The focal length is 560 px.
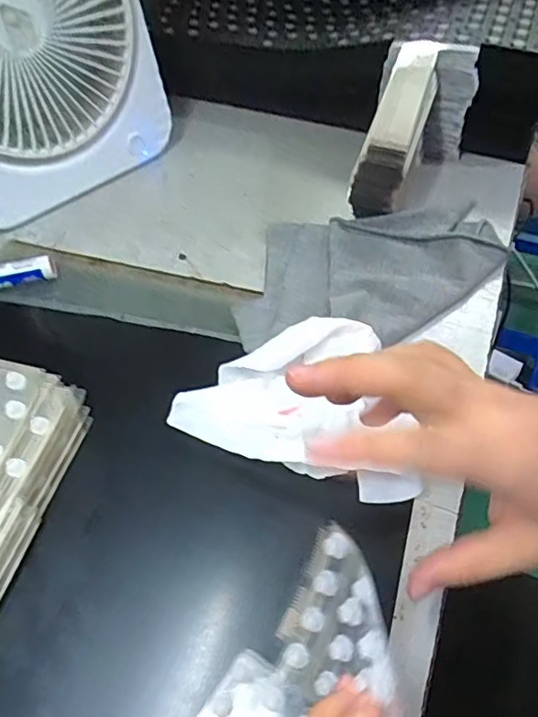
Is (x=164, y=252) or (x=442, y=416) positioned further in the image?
(x=164, y=252)

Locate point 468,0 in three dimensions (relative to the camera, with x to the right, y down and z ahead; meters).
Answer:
(0.174, -0.299, 0.528)

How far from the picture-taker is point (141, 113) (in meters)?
0.52

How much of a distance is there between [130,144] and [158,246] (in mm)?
111

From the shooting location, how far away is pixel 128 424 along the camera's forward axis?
1.170ft

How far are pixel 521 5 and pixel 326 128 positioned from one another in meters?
0.19

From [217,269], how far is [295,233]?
0.231ft

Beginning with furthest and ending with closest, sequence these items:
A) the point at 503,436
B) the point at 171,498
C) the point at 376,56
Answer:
1. the point at 376,56
2. the point at 171,498
3. the point at 503,436

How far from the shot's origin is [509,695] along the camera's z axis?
1.257ft

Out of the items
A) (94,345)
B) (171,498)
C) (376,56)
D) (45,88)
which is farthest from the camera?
(376,56)

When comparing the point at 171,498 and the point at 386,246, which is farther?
the point at 386,246

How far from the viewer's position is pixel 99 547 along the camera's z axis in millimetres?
303

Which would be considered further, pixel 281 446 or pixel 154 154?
pixel 154 154

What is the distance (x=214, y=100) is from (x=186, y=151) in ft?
0.29

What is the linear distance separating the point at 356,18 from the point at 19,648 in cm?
57.6

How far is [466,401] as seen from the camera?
8.61 inches

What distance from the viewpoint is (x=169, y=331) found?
41.3 cm

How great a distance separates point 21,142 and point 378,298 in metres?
0.30

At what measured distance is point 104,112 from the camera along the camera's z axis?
501mm

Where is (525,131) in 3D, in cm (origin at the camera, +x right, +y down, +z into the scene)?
(21.9, -18.6, 49.7)

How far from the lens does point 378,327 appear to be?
386mm

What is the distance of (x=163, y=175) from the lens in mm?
538

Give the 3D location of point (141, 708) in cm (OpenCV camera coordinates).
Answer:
(-6.1, 16.8, 24.6)
